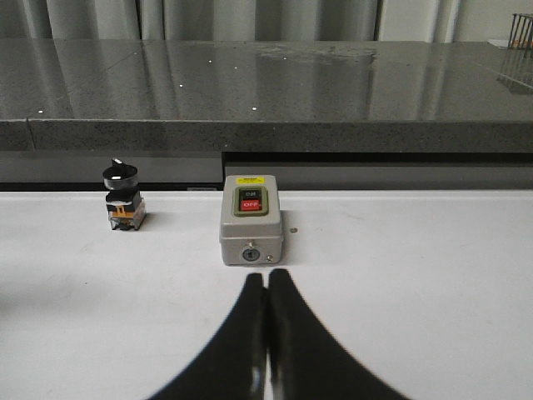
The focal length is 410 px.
(1) gripper aperture needed for the grey switch box?
Solution: 5.7 centimeters
(2) What is the real-world size of the small black-knobbed switch at its longest?
Solution: 7.8 centimeters
